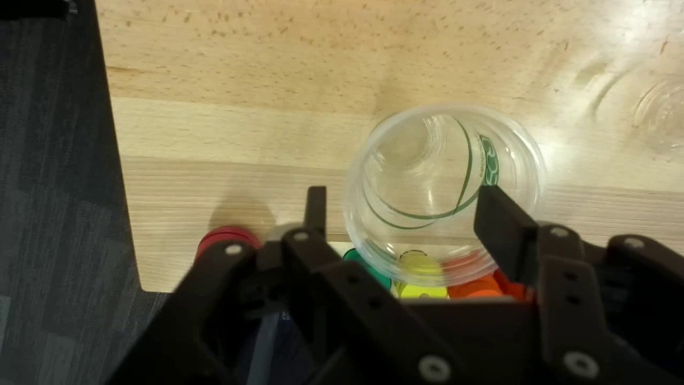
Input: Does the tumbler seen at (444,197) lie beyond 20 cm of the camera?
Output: yes
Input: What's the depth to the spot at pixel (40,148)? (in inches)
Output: approx. 48.6 in
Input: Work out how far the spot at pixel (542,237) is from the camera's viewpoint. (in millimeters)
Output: approx. 121 mm
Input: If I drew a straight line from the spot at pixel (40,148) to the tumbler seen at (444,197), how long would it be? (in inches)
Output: approx. 54.9 in
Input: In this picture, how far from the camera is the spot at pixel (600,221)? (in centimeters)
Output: approx. 31.5 cm
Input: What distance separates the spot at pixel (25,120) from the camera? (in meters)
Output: approx. 1.197 m
